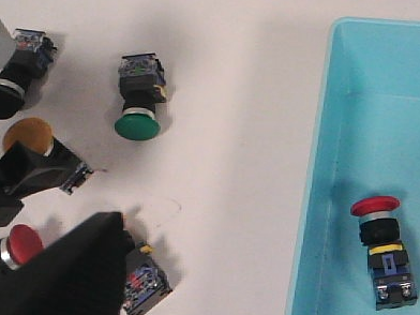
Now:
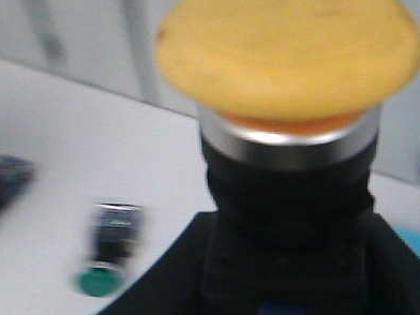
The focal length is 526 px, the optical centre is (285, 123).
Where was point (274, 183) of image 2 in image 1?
moved
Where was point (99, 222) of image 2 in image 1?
[123, 73]
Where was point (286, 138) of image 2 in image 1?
out of view
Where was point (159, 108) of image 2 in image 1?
out of view
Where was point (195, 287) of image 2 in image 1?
on the gripper
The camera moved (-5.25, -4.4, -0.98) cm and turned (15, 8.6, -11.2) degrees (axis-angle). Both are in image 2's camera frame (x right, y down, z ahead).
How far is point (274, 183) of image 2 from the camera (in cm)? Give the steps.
In image 1: it moved, so can't triangulate
Depth ≈ 8.8 cm
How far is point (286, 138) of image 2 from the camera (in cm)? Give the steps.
In image 1: out of view, so can't triangulate
Depth ≈ 8.4 cm
